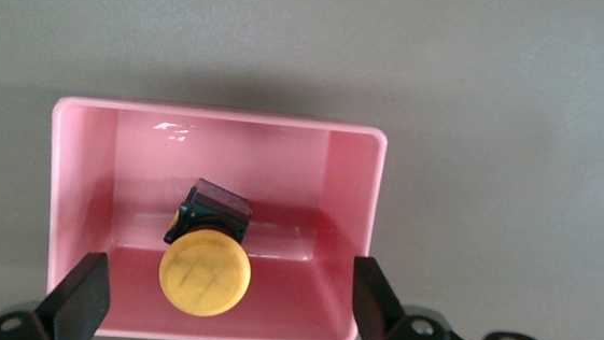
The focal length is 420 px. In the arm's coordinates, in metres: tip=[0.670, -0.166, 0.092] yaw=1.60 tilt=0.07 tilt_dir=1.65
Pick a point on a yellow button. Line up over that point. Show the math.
Yellow button: pixel (206, 266)
Where the gripper would land: (234, 248)
Error right in the image: about -0.012 m
Error up in the image: about -0.006 m
Image right, in the arm's axes = (cos(yaw), sin(yaw)) = (cos(1.60), sin(1.60)) = (-0.029, 1.000)
Image up, in the arm's axes = (-sin(yaw), cos(yaw)) = (-1.000, -0.029)
Move = error right * image right + error up * image up = -0.012 * (-0.029, 1.000) + (-0.006) * (-1.000, -0.029) = (0.006, -0.012) m
New position = tip + move = (0.670, -0.166) + (0.006, -0.012) = (0.676, -0.178) m
Distance to move = sqrt(0.006^2 + (-0.012)^2) = 0.013 m
Lined up already (within 0.02 m)? 0.013 < 0.02, so yes
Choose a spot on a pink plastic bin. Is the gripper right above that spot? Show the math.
Pink plastic bin: pixel (128, 160)
Where the gripper would land: (234, 248)
Error right in the image: about -0.062 m
Error up in the image: about 0.024 m
Image right, in the arm's axes = (cos(yaw), sin(yaw)) = (cos(1.60), sin(1.60)) = (-0.029, 1.000)
Image up, in the arm's axes = (-sin(yaw), cos(yaw)) = (-1.000, -0.029)
Move = error right * image right + error up * image up = -0.062 * (-0.029, 1.000) + 0.024 * (-1.000, -0.029) = (-0.022, -0.063) m
New position = tip + move = (0.670, -0.166) + (-0.022, -0.063) = (0.648, -0.229) m
Distance to move = sqrt((-0.022)^2 + (-0.063)^2) = 0.067 m
Lined up (within 0.02 m)? 0.067 >= 0.02, so no
